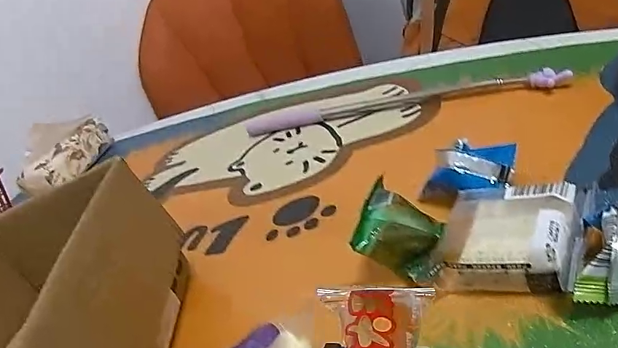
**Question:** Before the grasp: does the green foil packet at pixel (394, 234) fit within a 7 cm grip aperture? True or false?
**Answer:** True

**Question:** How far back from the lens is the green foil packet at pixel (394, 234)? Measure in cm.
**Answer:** 27.2

